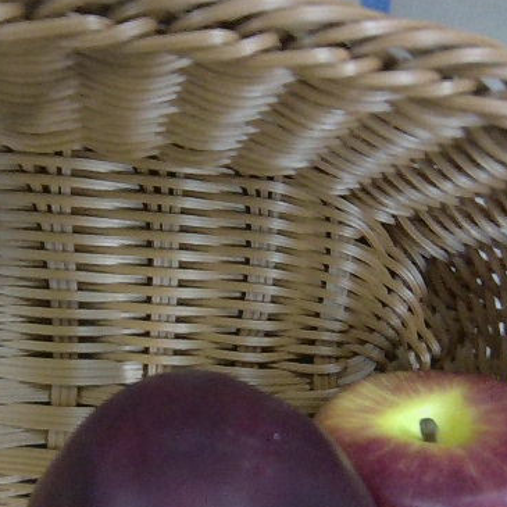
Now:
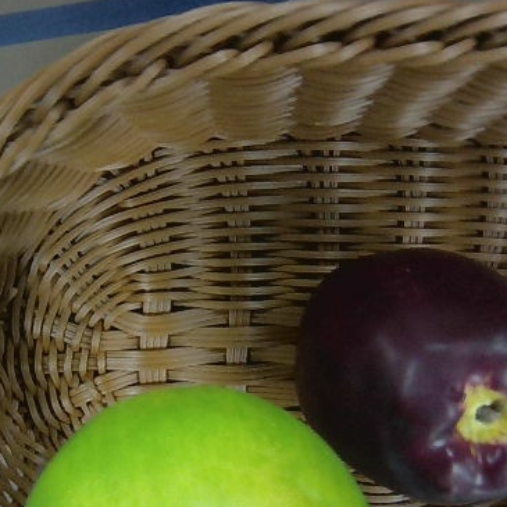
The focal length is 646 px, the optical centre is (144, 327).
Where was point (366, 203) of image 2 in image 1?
[107, 235]
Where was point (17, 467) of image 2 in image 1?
out of view
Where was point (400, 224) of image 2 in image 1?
[150, 262]
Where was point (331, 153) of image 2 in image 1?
[59, 170]
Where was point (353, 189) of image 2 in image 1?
[90, 217]
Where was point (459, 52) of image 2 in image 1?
[134, 32]
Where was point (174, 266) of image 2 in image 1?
out of view
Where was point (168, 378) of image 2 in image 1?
out of view
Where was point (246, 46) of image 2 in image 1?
out of view
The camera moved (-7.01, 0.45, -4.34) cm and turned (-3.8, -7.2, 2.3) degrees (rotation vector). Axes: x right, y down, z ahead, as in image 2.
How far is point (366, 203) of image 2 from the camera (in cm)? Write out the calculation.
Match in image 1: (107, 235)
Lens distortion: small
With the camera's turn undone = (107, 235) rotated by (3.8, 7.2, -2.3) degrees = (184, 191)
Disparity in x = 184 − 366 = -182 px
Pixels from centre = 184 − 144 = 40 px
Depth = (focal length × move right − pixels from centre × move ahead) / disparity = (646 × (-7.01) − 40 × (-4.34)) / (-182) = (-4528.46 − (-173.6)) / (-182) = -4354.86 / (-182) = 23.9 cm
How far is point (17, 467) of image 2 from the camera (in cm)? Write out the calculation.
Match in image 1: out of view, so can't triangulate
Depth ≈ 26.1 cm
